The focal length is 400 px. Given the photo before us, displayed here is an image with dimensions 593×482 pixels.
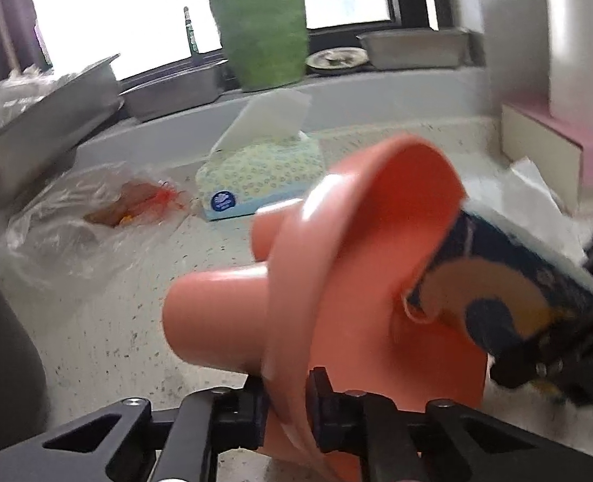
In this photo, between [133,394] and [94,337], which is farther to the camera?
[94,337]

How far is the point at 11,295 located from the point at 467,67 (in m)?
0.61

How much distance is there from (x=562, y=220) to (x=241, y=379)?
246mm

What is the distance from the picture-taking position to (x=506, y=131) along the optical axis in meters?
0.43

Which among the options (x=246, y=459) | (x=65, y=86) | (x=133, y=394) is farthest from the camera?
(x=65, y=86)

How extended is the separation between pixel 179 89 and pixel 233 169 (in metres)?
0.16

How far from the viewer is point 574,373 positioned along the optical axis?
4.18 inches

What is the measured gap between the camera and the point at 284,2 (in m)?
0.42

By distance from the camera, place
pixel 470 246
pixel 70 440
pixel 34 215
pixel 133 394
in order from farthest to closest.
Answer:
pixel 34 215 > pixel 133 394 > pixel 470 246 > pixel 70 440

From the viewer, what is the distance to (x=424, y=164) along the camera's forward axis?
0.16 m

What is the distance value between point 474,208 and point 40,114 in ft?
1.62

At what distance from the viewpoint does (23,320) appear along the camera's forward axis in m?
0.33

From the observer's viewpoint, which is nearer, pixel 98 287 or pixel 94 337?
pixel 94 337

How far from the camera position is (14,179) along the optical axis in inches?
15.55

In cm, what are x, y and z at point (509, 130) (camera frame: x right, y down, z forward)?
(25.4, -13.7, 42.4)

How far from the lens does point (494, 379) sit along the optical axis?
0.18 meters

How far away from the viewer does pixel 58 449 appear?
0.07m

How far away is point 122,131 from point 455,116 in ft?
1.40

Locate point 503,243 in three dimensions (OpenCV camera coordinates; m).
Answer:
(0.081, 0.000, 0.144)

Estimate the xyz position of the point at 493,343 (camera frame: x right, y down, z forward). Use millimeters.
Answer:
(95, 48, 172)

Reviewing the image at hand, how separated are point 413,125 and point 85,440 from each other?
0.47 m

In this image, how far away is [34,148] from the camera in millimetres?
419

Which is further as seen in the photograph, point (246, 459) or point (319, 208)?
point (246, 459)
